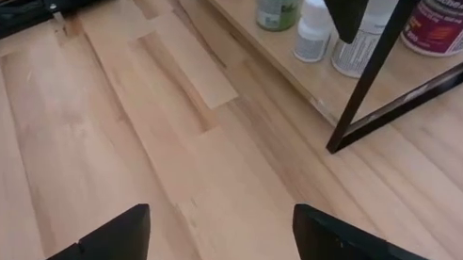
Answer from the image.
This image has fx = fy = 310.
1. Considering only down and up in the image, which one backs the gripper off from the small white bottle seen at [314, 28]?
Down.
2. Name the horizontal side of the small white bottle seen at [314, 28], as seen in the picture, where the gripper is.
Left.
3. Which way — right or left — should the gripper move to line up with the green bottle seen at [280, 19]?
Right.
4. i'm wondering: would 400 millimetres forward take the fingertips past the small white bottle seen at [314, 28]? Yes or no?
Yes.
